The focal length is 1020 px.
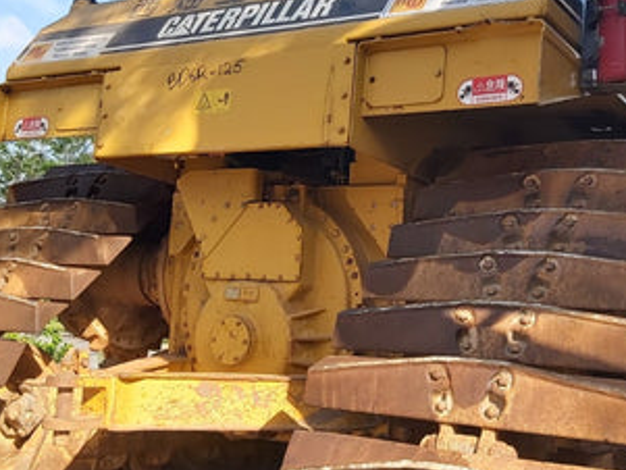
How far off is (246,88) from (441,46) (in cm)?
98

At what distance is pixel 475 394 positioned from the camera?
3.19 m

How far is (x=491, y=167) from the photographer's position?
4.44 metres

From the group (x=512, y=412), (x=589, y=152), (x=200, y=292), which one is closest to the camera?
(x=512, y=412)

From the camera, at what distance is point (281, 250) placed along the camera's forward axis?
526cm

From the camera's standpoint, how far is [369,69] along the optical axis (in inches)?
178

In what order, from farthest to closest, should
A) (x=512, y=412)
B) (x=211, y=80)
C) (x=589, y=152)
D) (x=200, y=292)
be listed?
1. (x=200, y=292)
2. (x=211, y=80)
3. (x=589, y=152)
4. (x=512, y=412)

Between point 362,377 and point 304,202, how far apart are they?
2.02 m

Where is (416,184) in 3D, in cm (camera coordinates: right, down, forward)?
(52, -26, 511)

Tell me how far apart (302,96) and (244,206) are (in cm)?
102

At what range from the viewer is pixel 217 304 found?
5463 millimetres

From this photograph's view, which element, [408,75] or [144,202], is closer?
[408,75]

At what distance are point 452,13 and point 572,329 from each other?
167 cm

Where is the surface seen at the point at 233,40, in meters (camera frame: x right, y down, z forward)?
(-0.39, -0.96, 5.02)

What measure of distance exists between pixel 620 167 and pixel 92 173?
3451 millimetres

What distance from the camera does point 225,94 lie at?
16.0 feet

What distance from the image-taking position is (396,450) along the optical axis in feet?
10.7

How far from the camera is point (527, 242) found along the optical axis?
12.1 feet

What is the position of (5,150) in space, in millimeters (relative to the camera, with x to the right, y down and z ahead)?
(-9050, -2482, 30147)

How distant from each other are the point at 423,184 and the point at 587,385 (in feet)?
7.15

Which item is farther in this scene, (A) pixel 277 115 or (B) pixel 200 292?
(B) pixel 200 292

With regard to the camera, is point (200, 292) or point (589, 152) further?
point (200, 292)

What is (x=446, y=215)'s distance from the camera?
4193 mm
